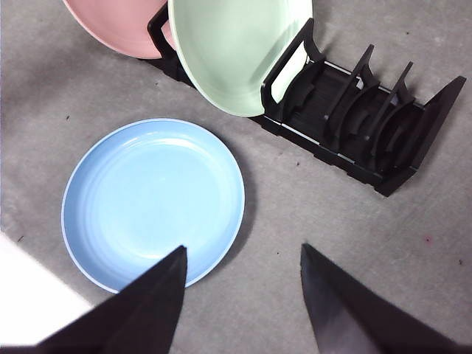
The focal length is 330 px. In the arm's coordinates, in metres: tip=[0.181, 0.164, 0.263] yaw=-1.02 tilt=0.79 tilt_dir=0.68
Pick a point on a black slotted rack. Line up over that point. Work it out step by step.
Black slotted rack: at (349, 129)
Where the gripper would land: (270, 299)
Gap right in the image ~ 0.097 m
Gap up in the image ~ 0.185 m
Image right, in the arm's axes = (cos(yaw), sin(yaw)) = (cos(-1.02), sin(-1.02)) = (0.523, -0.852)
Image up, in the arm's axes = (-sin(yaw), cos(yaw)) = (0.852, 0.523)
Move = gap right * image right + gap up * image up = 0.097 * (0.523, -0.852) + 0.185 * (0.852, 0.523) = (0.208, 0.014) m
Target = tip + move = (0.181, 0.164) + (0.208, 0.014) = (0.389, 0.178) m
Distance to move = sqrt(0.208**2 + 0.014**2) = 0.208 m
Lined up already (within 0.02 m)? 0.208 >= 0.02, so no
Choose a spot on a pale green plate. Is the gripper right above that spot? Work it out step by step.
Pale green plate: at (230, 40)
Where the gripper would land: (270, 299)
Gap right in the image ~ -0.035 m
Gap up in the image ~ 0.264 m
Image right, in the arm's axes = (cos(yaw), sin(yaw)) = (cos(-1.02), sin(-1.02)) = (0.523, -0.852)
Image up, in the arm's axes = (-sin(yaw), cos(yaw)) = (0.852, 0.523)
Move = gap right * image right + gap up * image up = -0.035 * (0.523, -0.852) + 0.264 * (0.852, 0.523) = (0.207, 0.168) m
Target = tip + move = (0.181, 0.164) + (0.207, 0.168) = (0.388, 0.332) m
Distance to move = sqrt(0.207**2 + 0.168**2) = 0.267 m
Lined up (within 0.02 m)? 0.267 >= 0.02, so no
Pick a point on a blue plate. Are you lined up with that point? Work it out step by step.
Blue plate: at (158, 187)
Where the gripper would land: (270, 299)
Gap right in the image ~ -0.126 m
Gap up in the image ~ 0.118 m
Image right, in the arm's axes = (cos(yaw), sin(yaw)) = (cos(-1.02), sin(-1.02)) = (0.523, -0.852)
Image up, in the arm's axes = (-sin(yaw), cos(yaw)) = (0.852, 0.523)
Move = gap right * image right + gap up * image up = -0.126 * (0.523, -0.852) + 0.118 * (0.852, 0.523) = (0.035, 0.169) m
Target = tip + move = (0.181, 0.164) + (0.035, 0.169) = (0.216, 0.333) m
Distance to move = sqrt(0.035**2 + 0.169**2) = 0.173 m
Lined up (within 0.02 m)? 0.173 >= 0.02, so no
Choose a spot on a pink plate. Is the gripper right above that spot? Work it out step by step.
Pink plate: at (116, 22)
Where the gripper would land: (270, 299)
Gap right in the image ~ -0.177 m
Gap up in the image ~ 0.312 m
Image right, in the arm's axes = (cos(yaw), sin(yaw)) = (cos(-1.02), sin(-1.02)) = (0.523, -0.852)
Image up, in the arm's axes = (-sin(yaw), cos(yaw)) = (0.852, 0.523)
Move = gap right * image right + gap up * image up = -0.177 * (0.523, -0.852) + 0.312 * (0.852, 0.523) = (0.173, 0.314) m
Target = tip + move = (0.181, 0.164) + (0.173, 0.314) = (0.354, 0.478) m
Distance to move = sqrt(0.173**2 + 0.314**2) = 0.359 m
Lined up (within 0.02 m)? 0.359 >= 0.02, so no
